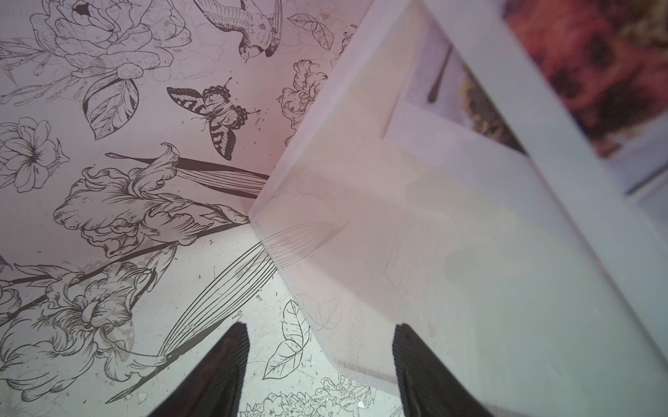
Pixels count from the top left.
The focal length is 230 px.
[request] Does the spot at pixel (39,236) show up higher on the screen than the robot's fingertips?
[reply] yes
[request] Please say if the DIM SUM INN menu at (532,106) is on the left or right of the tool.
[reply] right
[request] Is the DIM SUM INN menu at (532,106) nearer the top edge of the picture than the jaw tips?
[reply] yes
